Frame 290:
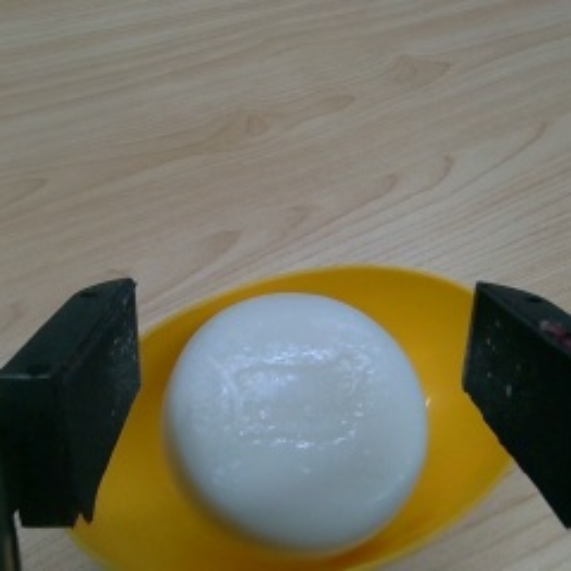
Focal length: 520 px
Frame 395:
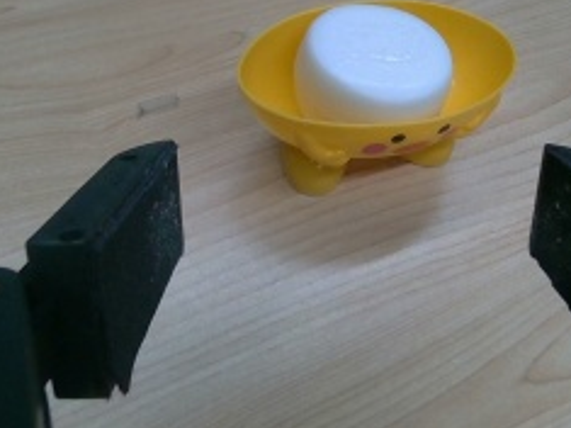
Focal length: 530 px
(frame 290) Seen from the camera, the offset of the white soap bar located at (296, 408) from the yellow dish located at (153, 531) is 35 mm right, 33 mm up and 7 mm back.
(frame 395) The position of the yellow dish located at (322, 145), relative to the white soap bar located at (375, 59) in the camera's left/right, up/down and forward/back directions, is 22 mm left, 34 mm down and 4 mm back.
